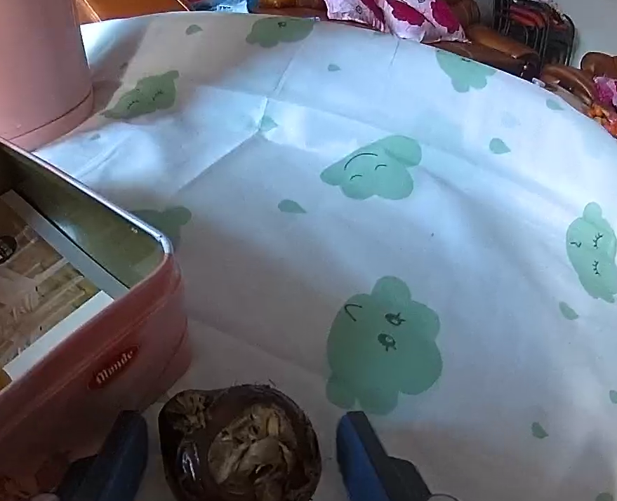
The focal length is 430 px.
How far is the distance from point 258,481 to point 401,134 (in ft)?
0.732

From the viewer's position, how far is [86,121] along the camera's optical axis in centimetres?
27.6

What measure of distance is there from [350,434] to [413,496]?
30 millimetres

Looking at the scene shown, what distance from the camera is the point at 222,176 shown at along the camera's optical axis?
0.224 m

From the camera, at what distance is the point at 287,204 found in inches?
8.48

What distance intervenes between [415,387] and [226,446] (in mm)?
76

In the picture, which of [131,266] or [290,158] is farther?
[290,158]

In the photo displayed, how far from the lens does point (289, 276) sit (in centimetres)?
17.6

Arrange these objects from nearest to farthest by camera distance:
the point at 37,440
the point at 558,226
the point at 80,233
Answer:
the point at 37,440, the point at 80,233, the point at 558,226

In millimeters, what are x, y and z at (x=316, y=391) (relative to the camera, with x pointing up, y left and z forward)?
(-46, -3, 137)

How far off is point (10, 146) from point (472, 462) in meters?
0.223

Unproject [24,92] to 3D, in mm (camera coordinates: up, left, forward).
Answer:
(110, 176, 221)

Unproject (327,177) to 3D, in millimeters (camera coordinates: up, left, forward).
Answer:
(41, -11, 241)

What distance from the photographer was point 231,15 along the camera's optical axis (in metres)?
0.306

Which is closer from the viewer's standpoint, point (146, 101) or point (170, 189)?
point (170, 189)

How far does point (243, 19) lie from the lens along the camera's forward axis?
0.300 metres

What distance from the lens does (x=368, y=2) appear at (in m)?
2.116

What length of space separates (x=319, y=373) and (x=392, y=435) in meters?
0.033

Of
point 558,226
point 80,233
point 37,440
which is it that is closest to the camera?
point 37,440

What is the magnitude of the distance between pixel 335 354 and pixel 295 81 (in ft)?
0.650

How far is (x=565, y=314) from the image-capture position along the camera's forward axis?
187mm

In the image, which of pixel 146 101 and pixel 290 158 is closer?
pixel 290 158

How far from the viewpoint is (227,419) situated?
101 mm
